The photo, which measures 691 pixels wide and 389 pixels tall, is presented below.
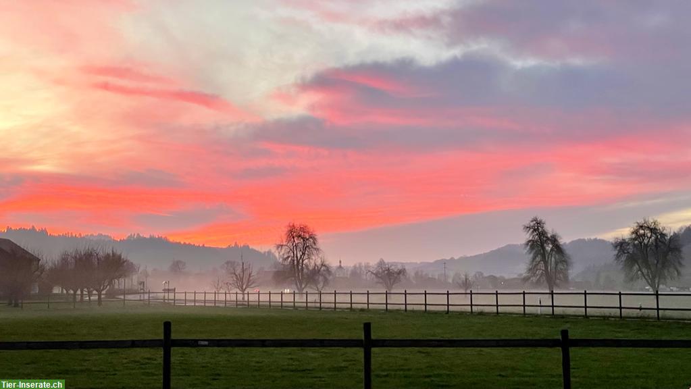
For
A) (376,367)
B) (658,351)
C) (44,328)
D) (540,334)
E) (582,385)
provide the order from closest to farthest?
(582,385)
(376,367)
(658,351)
(540,334)
(44,328)

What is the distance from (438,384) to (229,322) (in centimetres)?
2384

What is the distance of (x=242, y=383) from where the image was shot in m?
14.6

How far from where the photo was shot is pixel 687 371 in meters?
15.8

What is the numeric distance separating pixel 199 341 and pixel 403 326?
73.6 ft

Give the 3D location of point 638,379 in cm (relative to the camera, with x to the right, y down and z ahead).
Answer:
(693, 439, 1483)

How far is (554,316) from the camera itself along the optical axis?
38.3 metres

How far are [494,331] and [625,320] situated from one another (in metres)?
10.8

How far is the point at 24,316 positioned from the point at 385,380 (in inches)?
1685

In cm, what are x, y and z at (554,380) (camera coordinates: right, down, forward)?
(493, 438, 1475)

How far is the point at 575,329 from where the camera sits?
29781 mm

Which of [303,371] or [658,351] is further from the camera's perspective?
[658,351]

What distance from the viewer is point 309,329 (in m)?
29.9

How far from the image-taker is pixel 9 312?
59.0 metres

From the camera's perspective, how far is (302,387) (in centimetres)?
1382

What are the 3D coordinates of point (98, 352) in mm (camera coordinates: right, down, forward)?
(-8108, 5173, 20562)

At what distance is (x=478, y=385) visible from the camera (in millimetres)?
14242

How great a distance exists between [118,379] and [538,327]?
2167 cm

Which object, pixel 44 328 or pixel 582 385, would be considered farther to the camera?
pixel 44 328

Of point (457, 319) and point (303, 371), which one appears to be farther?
point (457, 319)

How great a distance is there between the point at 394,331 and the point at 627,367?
13.0 metres

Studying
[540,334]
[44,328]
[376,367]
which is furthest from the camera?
[44,328]

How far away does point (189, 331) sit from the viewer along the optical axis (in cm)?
2984
